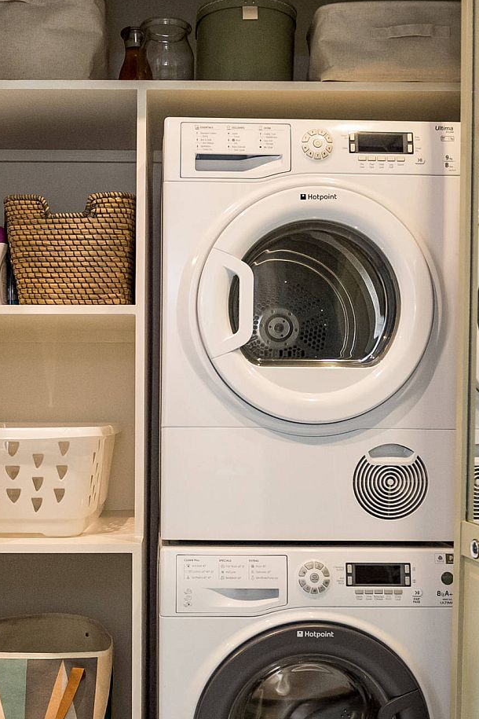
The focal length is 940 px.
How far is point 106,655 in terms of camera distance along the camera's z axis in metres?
2.14

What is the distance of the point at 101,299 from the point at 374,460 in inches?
28.1

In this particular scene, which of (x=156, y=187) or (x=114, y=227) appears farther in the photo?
(x=156, y=187)

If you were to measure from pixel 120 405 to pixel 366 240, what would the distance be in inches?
36.3

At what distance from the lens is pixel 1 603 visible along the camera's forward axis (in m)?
2.54

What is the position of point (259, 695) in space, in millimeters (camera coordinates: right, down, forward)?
(44, 722, 1970)

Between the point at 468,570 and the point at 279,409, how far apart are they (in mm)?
483

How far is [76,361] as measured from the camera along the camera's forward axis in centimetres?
257

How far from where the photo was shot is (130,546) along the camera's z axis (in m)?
2.00

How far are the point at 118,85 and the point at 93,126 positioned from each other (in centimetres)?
30

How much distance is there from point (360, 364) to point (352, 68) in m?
0.66

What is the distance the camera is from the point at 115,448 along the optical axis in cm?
260

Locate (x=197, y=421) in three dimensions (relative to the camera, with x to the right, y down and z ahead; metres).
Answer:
(-0.09, 0.13, 1.93)

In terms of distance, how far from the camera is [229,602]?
6.24 feet

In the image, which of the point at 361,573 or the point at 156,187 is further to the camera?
the point at 156,187

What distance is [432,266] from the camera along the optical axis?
1957 mm

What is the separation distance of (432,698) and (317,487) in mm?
495

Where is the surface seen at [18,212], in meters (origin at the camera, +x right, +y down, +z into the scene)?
(-0.51, -0.33, 2.15)

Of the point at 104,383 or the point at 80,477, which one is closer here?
the point at 80,477

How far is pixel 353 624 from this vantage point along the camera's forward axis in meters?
1.92

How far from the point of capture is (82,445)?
2.08m
